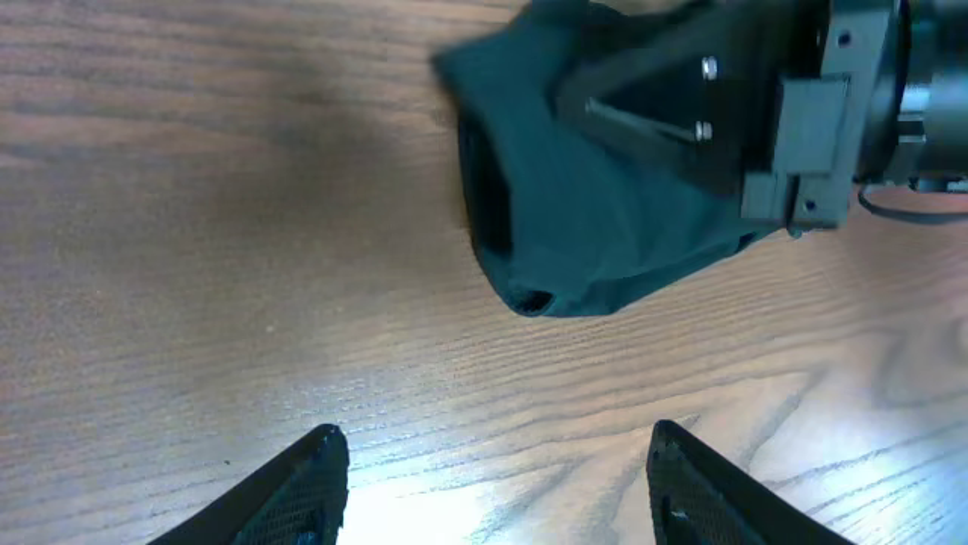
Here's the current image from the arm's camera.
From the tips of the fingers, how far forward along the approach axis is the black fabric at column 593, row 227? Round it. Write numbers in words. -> Sixteen centimetres
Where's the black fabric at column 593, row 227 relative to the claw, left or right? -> Right
